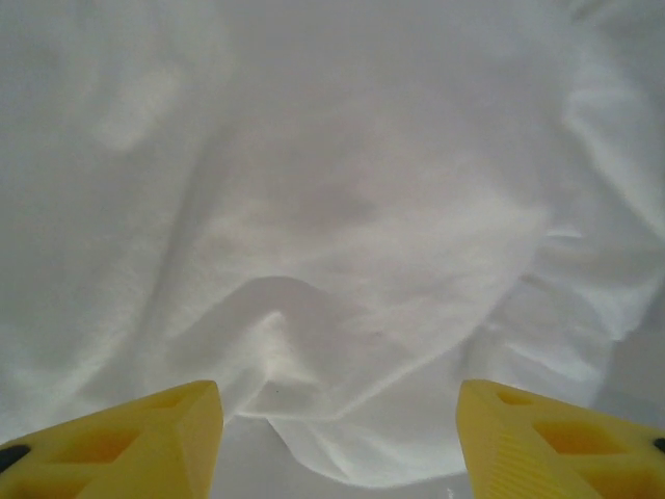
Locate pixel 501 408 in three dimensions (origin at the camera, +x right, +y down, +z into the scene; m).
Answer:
(0.031, 0.029, 0.075)

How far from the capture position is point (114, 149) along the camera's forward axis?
145 mm

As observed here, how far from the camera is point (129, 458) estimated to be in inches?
2.40

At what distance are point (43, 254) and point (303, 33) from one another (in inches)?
5.26

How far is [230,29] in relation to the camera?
0.528 feet

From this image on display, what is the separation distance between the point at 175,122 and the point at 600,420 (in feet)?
0.511

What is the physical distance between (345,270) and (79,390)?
116 millimetres

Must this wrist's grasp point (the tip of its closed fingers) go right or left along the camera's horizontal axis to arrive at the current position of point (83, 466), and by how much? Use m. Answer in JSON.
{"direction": "left", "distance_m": 0.038}

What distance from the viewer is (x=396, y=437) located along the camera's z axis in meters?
0.219

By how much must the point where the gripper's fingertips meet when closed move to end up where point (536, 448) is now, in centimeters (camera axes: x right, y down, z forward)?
(3.0, -0.4, -3.1)

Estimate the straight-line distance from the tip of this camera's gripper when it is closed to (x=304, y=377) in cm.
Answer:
10.0

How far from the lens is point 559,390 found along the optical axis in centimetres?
23.2

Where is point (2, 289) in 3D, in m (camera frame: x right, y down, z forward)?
(-0.108, 0.013, 0.132)

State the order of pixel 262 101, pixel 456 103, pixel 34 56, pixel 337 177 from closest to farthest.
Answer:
1. pixel 34 56
2. pixel 262 101
3. pixel 337 177
4. pixel 456 103

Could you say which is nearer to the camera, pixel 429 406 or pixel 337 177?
pixel 337 177

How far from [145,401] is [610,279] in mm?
259

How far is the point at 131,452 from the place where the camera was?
0.063m

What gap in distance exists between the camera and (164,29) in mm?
150

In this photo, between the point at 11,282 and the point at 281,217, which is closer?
the point at 11,282

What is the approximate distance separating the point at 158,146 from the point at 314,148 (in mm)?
65

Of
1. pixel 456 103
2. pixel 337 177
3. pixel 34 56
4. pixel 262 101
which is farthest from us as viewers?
pixel 456 103

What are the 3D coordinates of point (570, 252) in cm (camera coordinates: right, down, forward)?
(13.7, 0.2, 23.4)

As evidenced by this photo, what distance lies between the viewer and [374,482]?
21.5 cm

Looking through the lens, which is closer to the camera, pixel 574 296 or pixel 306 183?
pixel 306 183

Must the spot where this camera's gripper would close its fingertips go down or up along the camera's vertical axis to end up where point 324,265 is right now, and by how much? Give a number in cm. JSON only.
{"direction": "up", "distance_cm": 2.7}

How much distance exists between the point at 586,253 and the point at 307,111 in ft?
0.591

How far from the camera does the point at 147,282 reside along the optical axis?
0.503 feet
